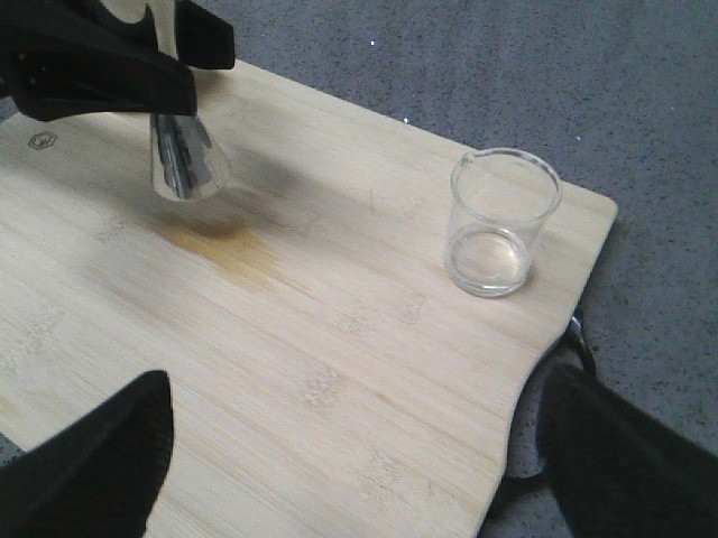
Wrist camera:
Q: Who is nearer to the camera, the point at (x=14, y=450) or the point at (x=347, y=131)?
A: point at (x=14, y=450)
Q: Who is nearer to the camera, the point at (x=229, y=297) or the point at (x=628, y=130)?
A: point at (x=229, y=297)
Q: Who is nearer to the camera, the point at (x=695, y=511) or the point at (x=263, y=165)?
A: point at (x=695, y=511)
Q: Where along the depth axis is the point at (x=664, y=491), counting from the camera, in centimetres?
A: 7.4
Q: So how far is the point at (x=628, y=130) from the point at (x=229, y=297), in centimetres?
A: 29.8
